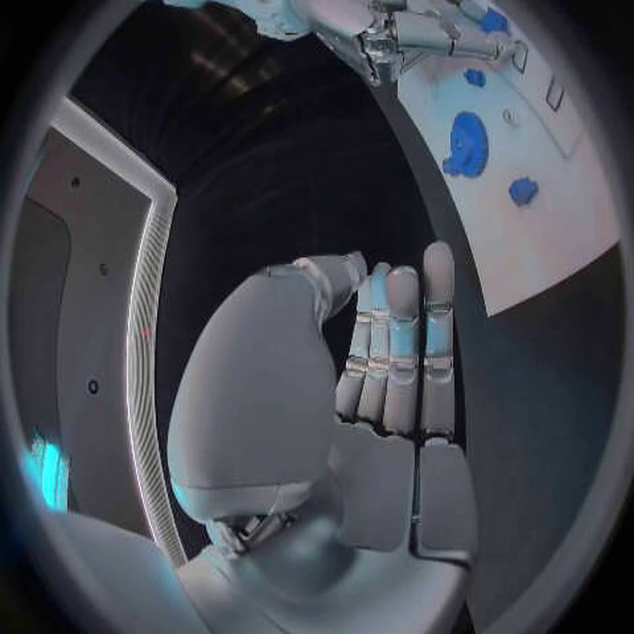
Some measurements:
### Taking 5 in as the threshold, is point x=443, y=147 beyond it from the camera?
Yes

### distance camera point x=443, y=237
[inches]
9.5 in

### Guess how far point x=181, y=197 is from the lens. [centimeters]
115.3 cm

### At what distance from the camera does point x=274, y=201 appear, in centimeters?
76.3 cm

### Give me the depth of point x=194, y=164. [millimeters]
1061 mm

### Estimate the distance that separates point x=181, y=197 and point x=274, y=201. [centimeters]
113.9 cm

